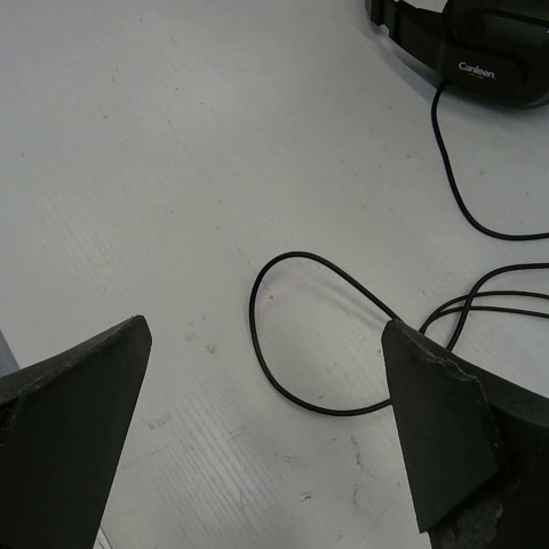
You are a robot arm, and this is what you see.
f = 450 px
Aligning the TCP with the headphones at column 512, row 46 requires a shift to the right.
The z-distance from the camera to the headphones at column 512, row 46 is 0.251 metres.
